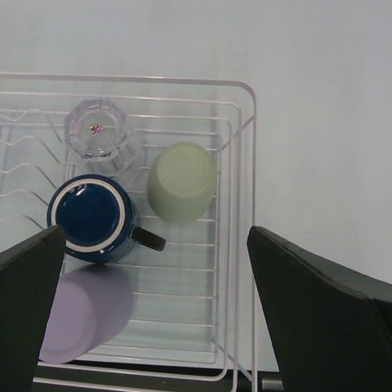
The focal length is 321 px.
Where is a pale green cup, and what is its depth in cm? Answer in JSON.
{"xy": [181, 181], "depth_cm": 28.4}
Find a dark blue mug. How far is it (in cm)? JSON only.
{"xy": [91, 217], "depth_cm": 30.2}
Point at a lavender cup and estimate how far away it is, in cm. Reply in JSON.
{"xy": [85, 314], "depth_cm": 23.9}
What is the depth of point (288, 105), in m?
0.42
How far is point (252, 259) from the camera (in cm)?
14.3
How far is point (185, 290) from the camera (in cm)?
38.6
